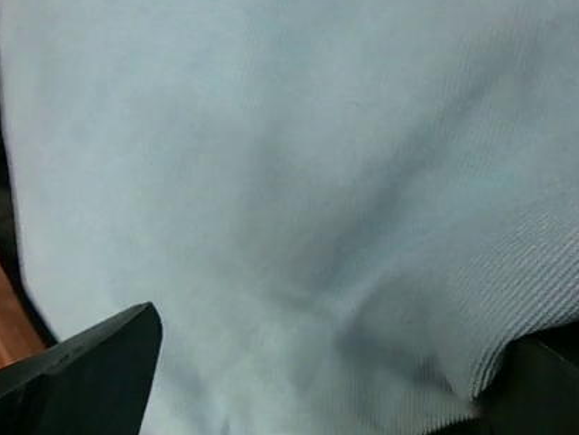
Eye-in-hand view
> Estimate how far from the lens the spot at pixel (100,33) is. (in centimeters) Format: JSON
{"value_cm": 20.0}
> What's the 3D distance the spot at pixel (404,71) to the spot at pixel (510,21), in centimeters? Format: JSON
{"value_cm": 2.7}
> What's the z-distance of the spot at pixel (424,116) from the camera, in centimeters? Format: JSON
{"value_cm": 13.1}
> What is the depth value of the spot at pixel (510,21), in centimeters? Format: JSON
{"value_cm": 11.7}
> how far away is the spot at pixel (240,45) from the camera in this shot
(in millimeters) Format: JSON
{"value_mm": 166}
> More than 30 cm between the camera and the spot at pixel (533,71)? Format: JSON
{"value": false}
